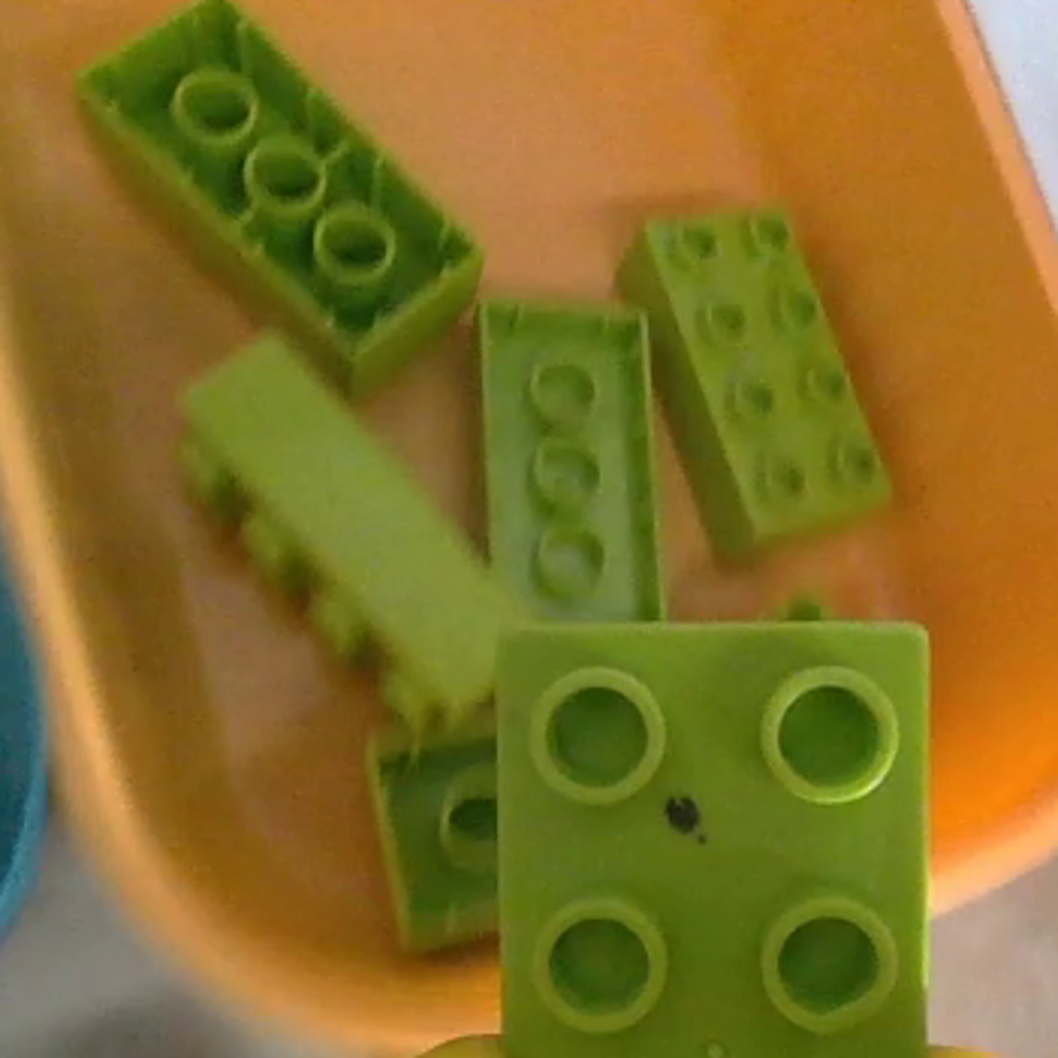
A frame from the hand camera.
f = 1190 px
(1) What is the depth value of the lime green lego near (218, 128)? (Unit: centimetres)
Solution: 20.2
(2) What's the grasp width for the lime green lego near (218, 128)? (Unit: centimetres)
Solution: 3.4
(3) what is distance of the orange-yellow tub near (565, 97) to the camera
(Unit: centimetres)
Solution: 24.2
